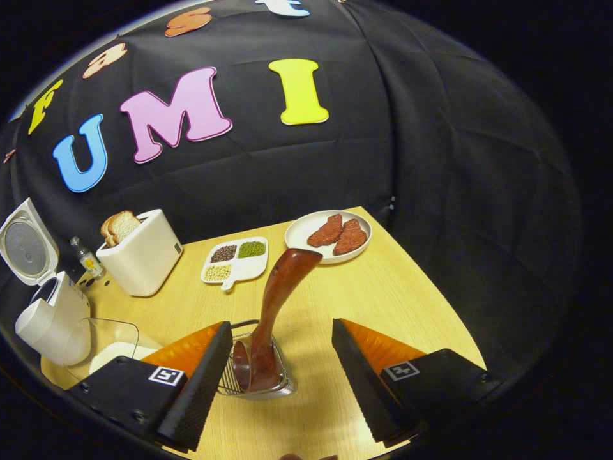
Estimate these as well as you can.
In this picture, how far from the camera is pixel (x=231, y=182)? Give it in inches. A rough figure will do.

24

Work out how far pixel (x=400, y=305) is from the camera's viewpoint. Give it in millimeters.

280

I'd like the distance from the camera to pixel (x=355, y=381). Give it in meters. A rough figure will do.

0.08

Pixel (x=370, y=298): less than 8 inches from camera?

no

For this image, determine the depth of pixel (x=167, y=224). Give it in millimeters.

462

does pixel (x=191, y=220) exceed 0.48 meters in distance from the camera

yes

